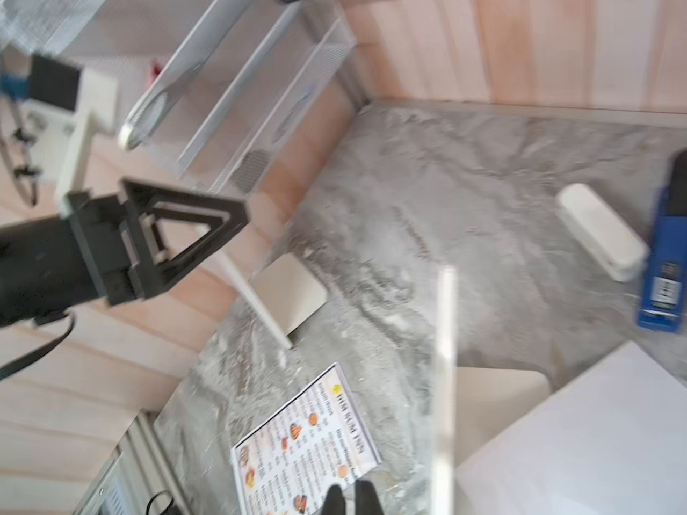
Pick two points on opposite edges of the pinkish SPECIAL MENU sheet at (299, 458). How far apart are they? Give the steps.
Actual size ≈ 20.9 cm
Endpoints: (239, 507), (357, 412)
Apparent size = √((357 − 239)² + (507 − 412)²) = 151 px
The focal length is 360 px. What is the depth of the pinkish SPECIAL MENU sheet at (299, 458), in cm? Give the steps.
Depth = focal length × actual size ÷ apparent size = 360 × 20.9 ÷ 151 = 49.8 cm
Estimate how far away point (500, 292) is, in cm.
42.3
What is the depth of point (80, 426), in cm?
63.0
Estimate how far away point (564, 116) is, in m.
0.47
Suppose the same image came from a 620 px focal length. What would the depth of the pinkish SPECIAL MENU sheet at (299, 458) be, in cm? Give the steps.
Depth = focal length × actual size ÷ apparent size = 620 × 20.9 ÷ 151 = 85.8 cm
